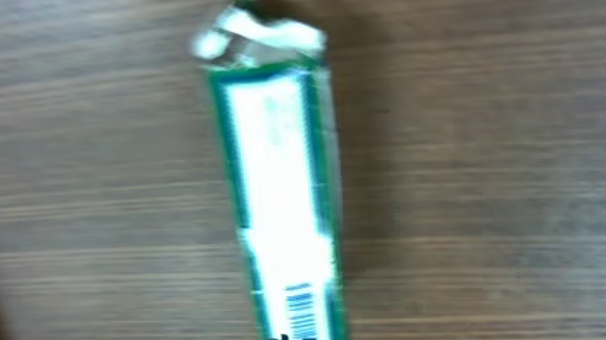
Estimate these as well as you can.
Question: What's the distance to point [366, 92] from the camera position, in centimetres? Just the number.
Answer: 14.0

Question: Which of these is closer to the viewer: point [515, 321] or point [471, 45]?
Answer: point [471, 45]

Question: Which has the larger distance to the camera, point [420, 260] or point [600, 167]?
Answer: point [420, 260]

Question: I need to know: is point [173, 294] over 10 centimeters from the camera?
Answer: yes

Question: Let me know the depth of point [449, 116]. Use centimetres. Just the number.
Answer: 14.0

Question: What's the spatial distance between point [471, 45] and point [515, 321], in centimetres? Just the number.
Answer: 10.0

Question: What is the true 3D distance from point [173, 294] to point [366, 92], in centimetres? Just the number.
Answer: 10.9

